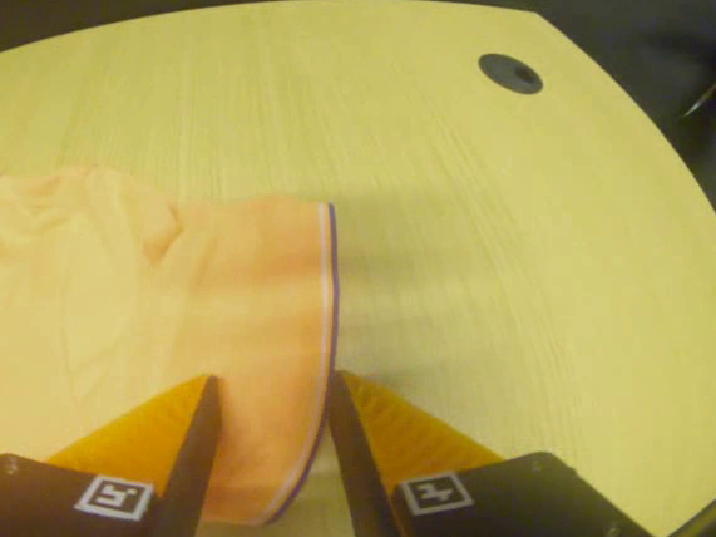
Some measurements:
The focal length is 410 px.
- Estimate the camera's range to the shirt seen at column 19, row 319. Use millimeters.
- It's 130 mm away.
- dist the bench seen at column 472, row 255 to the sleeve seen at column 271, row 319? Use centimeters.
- 10 cm
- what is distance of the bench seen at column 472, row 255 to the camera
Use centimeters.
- The bench seen at column 472, row 255 sits about 18 cm away.
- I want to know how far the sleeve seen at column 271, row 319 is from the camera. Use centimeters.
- It's roughly 16 cm from the lens.
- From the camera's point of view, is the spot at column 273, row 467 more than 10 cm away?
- yes
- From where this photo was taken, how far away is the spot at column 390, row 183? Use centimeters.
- Estimated at 20 cm.
